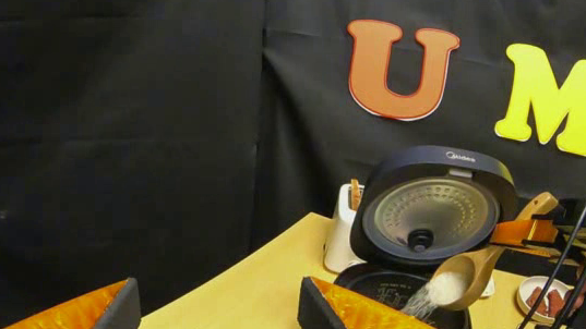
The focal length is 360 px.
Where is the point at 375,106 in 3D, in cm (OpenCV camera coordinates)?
(23.5, -17.9, 94.1)

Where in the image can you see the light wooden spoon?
(473,271)

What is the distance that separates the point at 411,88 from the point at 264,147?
48.7 centimetres

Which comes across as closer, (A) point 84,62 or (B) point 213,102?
(A) point 84,62

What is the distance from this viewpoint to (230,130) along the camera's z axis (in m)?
0.986

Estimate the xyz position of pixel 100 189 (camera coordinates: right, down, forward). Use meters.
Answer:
(-0.459, 0.076, 0.747)

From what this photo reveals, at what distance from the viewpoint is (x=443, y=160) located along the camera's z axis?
1.211 feet

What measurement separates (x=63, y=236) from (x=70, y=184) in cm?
16.0

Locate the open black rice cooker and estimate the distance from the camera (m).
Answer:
(432, 219), 0.458 m

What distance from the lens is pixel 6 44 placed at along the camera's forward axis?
0.477 m

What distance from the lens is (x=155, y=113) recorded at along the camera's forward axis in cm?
79.6

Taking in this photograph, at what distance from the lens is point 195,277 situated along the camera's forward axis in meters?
1.060

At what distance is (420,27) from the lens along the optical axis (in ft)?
2.778

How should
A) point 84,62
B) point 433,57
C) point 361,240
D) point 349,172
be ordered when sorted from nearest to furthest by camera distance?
point 361,240 → point 84,62 → point 433,57 → point 349,172

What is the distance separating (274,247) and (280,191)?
0.349 metres

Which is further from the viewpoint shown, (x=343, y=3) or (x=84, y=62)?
(x=343, y=3)

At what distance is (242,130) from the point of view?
1.020 meters

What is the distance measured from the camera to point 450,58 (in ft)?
2.742

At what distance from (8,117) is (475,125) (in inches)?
44.11
